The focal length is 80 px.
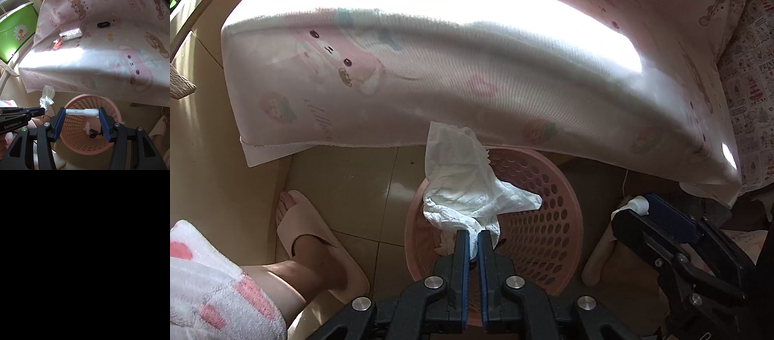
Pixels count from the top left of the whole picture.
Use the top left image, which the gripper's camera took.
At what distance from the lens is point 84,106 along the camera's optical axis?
15.71 inches

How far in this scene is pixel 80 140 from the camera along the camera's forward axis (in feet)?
1.06

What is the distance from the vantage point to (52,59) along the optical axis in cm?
15.2

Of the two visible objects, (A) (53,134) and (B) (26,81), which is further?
(B) (26,81)

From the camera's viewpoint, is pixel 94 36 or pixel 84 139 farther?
pixel 84 139

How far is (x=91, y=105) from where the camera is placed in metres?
0.41

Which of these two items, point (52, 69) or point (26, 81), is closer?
point (52, 69)

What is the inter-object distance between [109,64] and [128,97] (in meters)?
0.06

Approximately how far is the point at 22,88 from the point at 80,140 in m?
0.45

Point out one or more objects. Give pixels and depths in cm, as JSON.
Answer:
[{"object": "white tube", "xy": [82, 112], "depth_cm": 12.7}, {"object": "pink basket", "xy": [116, 112], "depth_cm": 26.7}]

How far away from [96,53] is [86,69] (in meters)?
0.03

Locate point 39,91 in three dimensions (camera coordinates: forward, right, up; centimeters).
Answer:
(52.3, -33.8, -4.9)

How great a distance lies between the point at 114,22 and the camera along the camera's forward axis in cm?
17.8

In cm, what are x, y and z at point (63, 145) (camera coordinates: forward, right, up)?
(42.6, -14.7, -42.3)

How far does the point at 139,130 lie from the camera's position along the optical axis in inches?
2.35

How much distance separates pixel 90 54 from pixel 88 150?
0.32 metres

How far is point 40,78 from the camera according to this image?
23.2 centimetres

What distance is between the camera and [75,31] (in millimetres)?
153
